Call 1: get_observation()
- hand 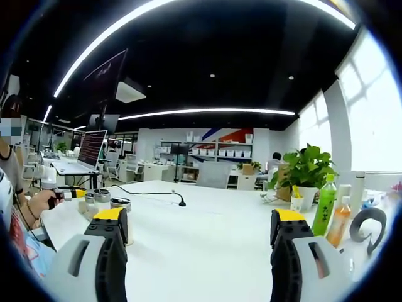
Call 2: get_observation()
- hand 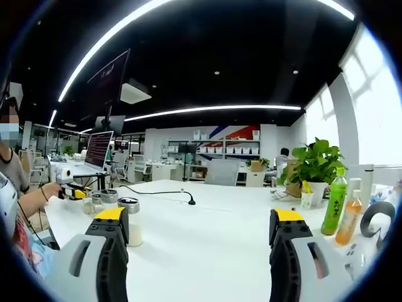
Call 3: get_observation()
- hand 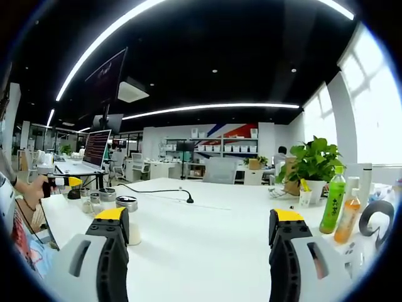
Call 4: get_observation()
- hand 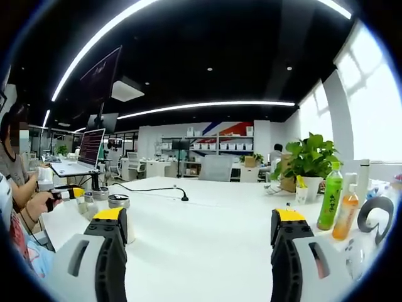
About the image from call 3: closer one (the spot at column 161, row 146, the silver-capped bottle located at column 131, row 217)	the silver-capped bottle located at column 131, row 217
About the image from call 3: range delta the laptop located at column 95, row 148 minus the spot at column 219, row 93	-2.6 meters
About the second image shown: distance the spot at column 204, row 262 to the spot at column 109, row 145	0.7 meters
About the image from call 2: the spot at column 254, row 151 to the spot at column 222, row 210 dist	4.7 meters
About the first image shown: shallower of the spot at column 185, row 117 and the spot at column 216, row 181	the spot at column 216, row 181
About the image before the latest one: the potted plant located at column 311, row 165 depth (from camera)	0.5 meters
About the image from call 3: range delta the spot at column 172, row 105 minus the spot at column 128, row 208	3.9 meters
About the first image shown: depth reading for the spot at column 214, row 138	5.4 meters
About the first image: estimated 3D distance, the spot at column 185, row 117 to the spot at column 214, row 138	1.4 meters
